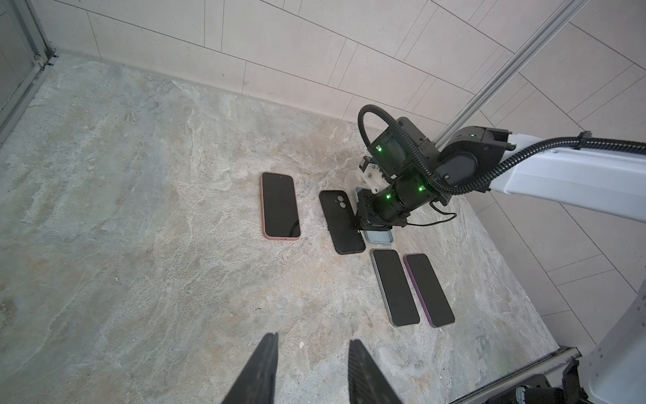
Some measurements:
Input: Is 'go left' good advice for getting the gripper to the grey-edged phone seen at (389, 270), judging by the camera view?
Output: No
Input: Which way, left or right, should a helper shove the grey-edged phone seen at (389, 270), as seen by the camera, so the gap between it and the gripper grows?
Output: Right
